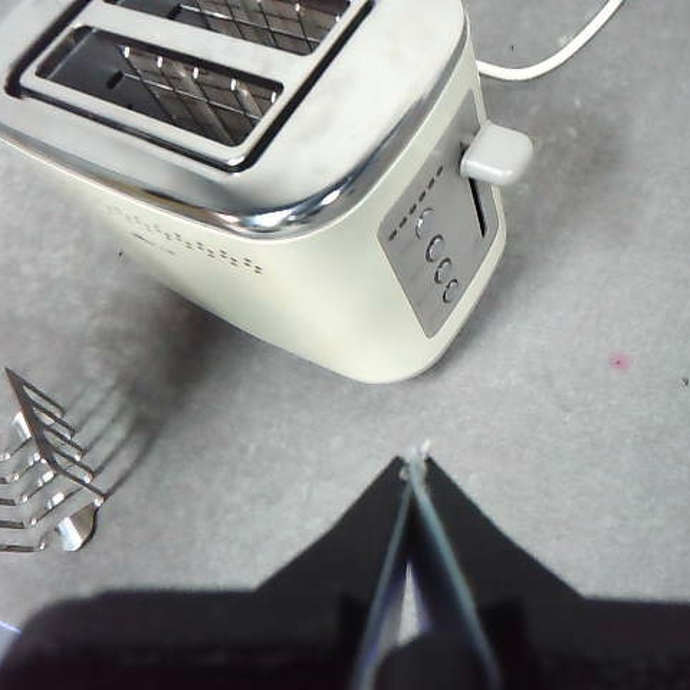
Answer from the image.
Relative to the end effector, the toaster at 299,161 falls on the left.
Aiming the tool tip at the button at 436,247 without moving forward requires 0.7 centimetres to the right and 0.1 centimetres up.
Ignoring sideways offset, the button at 436,247 is ahead of the fingertips along the approach axis by 19.8 centimetres.
